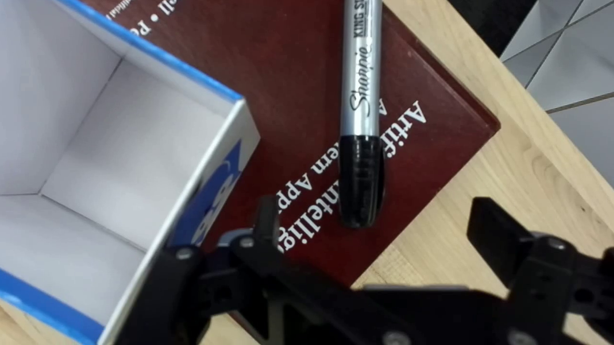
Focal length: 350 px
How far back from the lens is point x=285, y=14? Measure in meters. 0.21 meters.
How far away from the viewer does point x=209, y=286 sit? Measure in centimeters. 11 centimeters.
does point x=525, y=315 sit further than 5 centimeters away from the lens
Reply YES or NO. YES.
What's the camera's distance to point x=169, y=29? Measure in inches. 8 inches.
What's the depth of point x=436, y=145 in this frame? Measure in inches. 8 inches.
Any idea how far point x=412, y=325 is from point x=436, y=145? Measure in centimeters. 15 centimeters.
